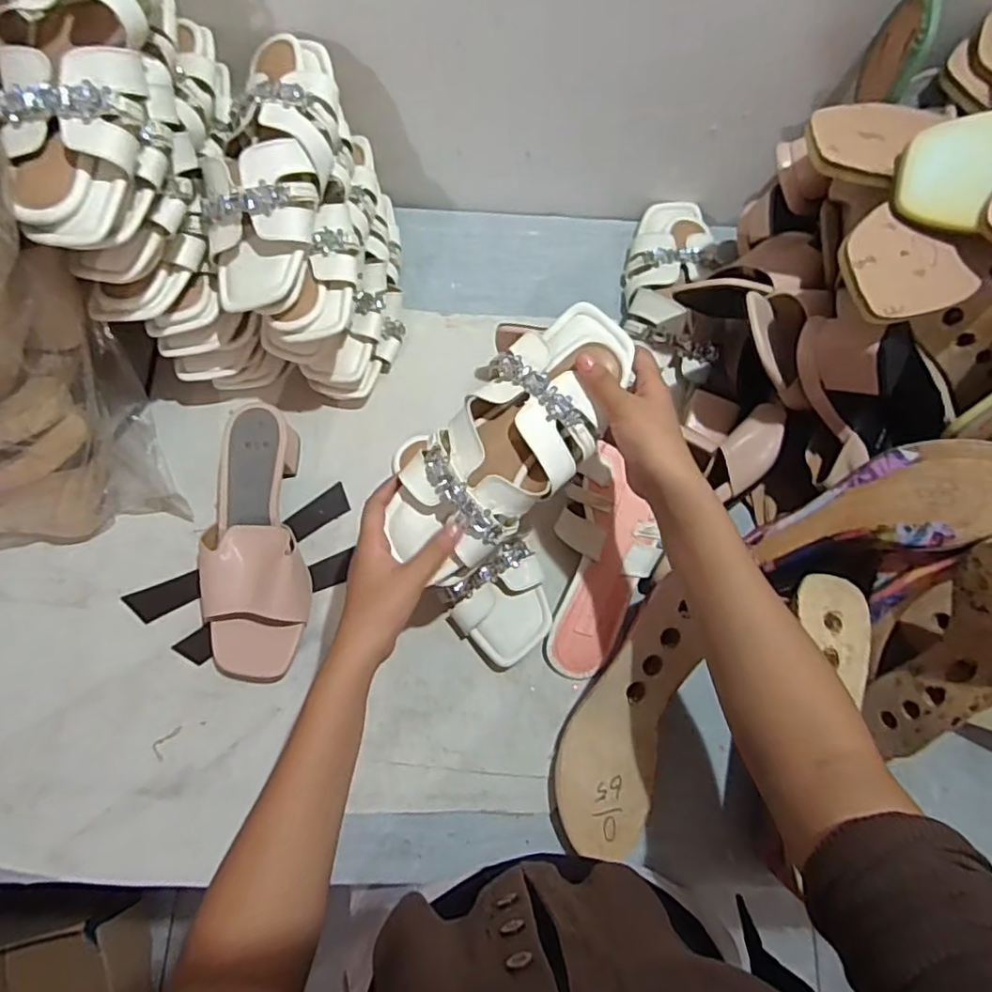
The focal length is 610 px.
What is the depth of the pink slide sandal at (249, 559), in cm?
55.4
